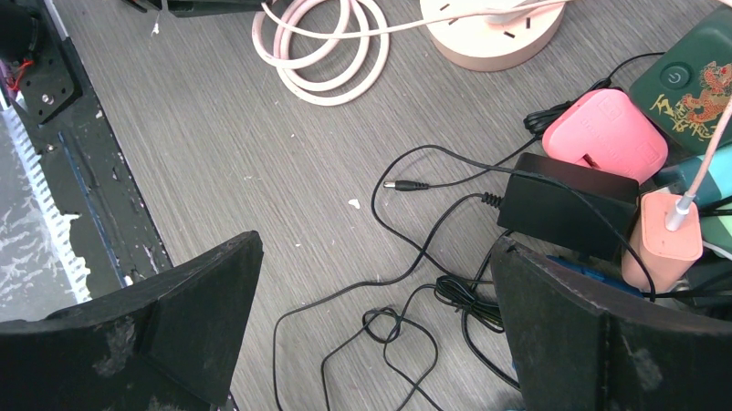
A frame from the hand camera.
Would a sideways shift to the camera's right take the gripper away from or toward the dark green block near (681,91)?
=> toward
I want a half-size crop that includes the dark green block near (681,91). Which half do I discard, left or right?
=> left
